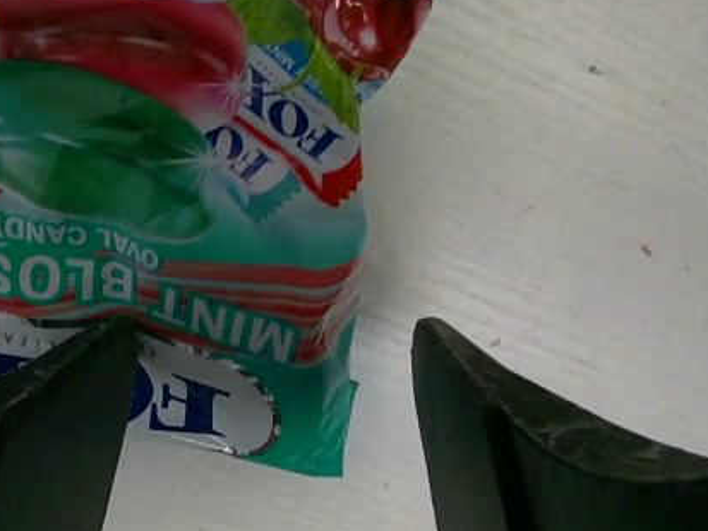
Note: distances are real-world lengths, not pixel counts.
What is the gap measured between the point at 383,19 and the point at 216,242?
5.0cm

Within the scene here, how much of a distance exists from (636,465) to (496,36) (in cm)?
10.4

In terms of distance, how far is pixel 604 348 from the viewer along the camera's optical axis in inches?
7.11

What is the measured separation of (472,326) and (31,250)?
0.347 feet

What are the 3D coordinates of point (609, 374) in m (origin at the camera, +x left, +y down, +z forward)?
(-0.067, 0.029, 0.184)

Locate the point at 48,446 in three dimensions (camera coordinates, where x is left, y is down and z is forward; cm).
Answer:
(4.6, 2.7, 9.7)

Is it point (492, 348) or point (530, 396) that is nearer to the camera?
point (530, 396)

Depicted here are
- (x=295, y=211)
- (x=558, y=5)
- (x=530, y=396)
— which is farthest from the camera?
(x=558, y=5)

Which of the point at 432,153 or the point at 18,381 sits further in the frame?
the point at 432,153

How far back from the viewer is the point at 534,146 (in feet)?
0.520

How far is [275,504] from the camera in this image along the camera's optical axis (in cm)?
18.8

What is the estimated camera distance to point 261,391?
143 mm

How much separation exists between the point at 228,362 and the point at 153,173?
0.043 m

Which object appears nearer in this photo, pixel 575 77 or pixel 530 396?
pixel 530 396

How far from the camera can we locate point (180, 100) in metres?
0.113

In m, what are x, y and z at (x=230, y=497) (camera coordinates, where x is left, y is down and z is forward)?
(0.035, 0.065, 0.186)

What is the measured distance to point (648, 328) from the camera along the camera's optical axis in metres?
0.180

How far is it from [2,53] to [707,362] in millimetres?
182

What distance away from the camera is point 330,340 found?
0.453ft

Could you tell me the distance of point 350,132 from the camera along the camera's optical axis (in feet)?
0.376

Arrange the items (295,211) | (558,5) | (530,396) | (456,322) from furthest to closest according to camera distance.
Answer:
(456,322)
(558,5)
(295,211)
(530,396)

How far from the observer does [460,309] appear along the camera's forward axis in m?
0.172

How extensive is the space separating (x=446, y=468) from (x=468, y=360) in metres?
0.020
